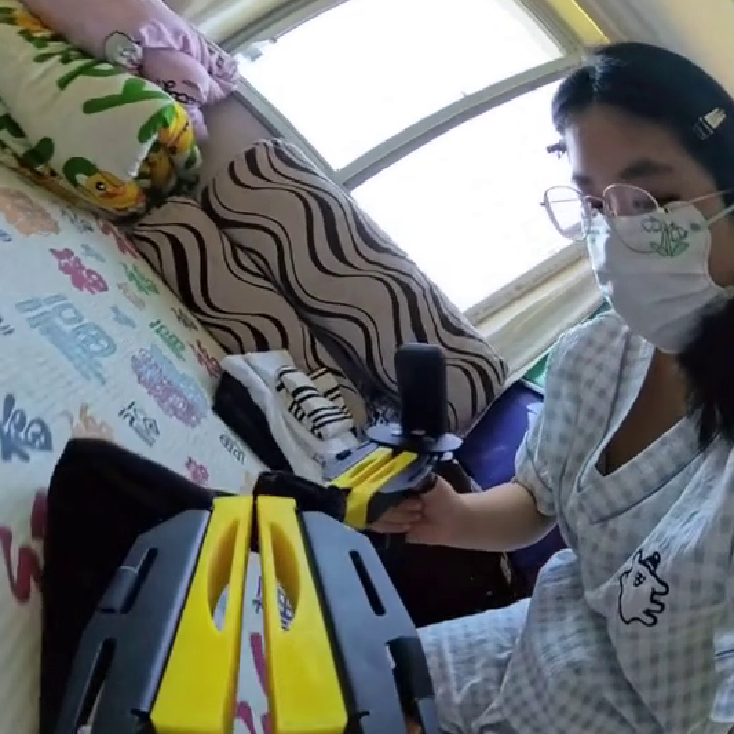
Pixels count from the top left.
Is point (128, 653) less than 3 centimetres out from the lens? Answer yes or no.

No.

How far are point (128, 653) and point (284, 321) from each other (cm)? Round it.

84

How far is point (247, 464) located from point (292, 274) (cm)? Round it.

47

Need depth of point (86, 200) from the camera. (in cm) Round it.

62

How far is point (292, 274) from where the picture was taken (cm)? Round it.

86

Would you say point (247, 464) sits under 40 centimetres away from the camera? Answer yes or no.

No.

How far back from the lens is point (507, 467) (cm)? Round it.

82

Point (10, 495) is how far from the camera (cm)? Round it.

17

